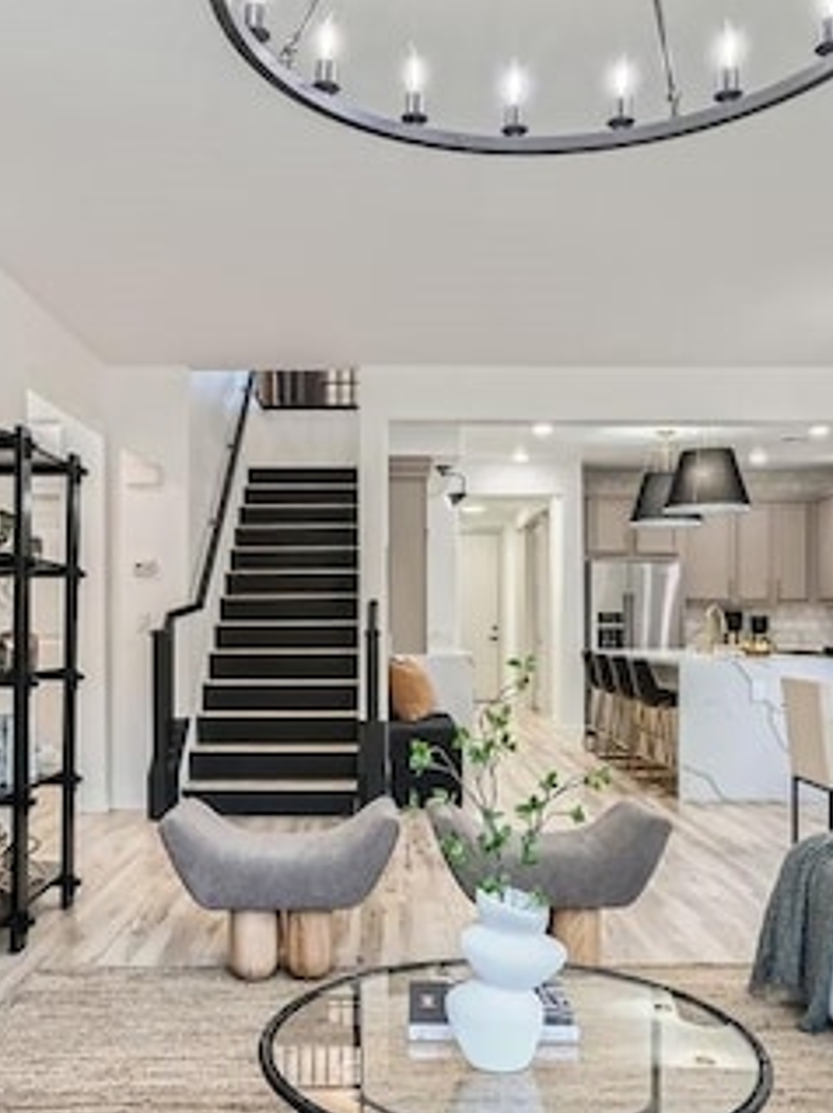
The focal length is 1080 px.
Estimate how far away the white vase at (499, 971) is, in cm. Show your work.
Edge pixels: (528, 895), (478, 1070)
Physical size ≈ 33.0 cm
Apparent size = √((528 − 478)² + (1070 − 895)²) = 182 px
Depth = focal length × physical size ÷ apparent size = 1080 × 33.0 ÷ 182 = 195.8 cm
